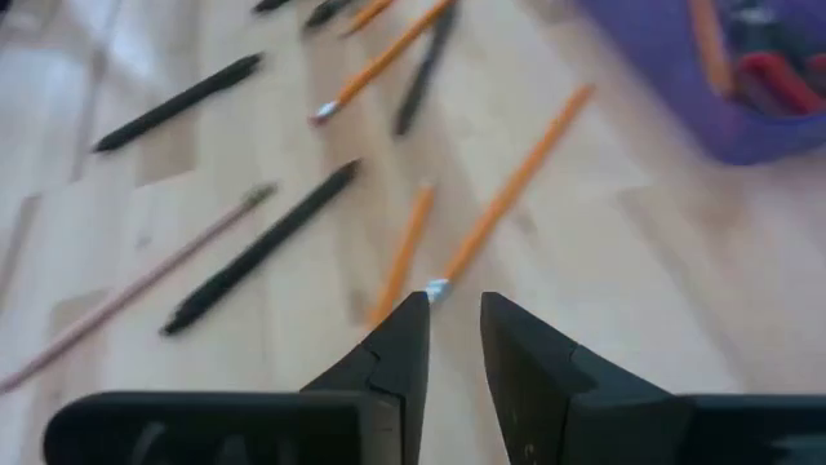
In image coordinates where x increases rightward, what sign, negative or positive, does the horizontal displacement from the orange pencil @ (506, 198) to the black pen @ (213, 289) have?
negative
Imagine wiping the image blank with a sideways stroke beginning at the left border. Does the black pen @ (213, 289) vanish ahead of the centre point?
yes
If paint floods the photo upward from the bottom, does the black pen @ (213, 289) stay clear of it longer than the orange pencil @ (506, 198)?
no
